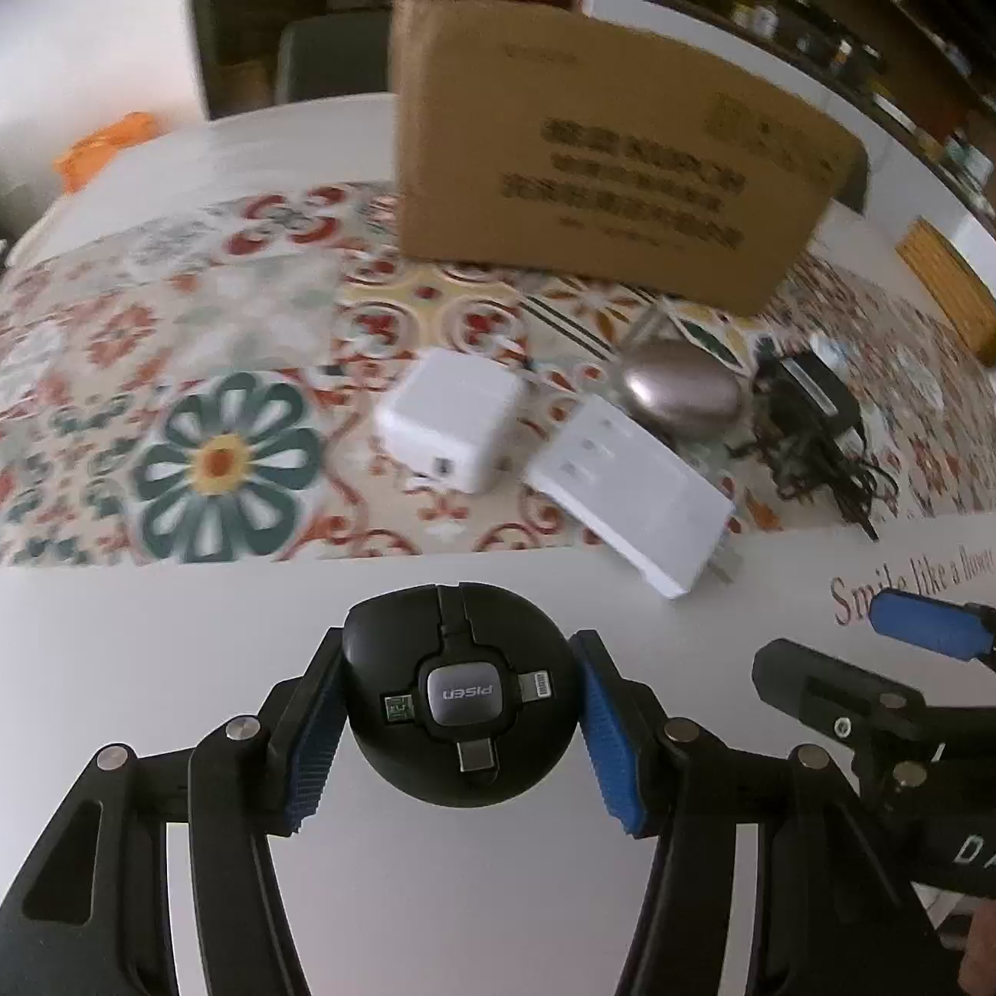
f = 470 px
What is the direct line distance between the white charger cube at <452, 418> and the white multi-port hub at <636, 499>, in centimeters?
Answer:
I get 7.3 centimeters.
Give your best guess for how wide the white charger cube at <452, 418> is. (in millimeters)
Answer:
Maybe 46 millimeters.
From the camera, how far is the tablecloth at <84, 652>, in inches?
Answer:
The camera is 5.5 inches from the tablecloth at <84, 652>.
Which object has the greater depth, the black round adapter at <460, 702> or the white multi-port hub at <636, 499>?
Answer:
The white multi-port hub, by depth.
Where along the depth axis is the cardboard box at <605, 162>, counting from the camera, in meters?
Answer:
0.162 meters, roughly.
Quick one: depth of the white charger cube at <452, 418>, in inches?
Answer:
Close to 6.2 inches.
